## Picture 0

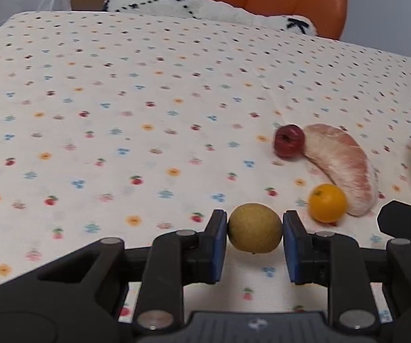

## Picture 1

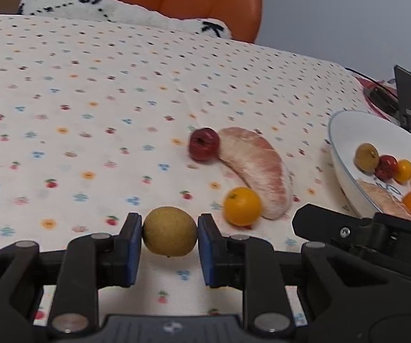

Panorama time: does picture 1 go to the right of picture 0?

yes

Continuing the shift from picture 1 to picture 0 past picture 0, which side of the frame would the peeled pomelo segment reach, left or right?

right

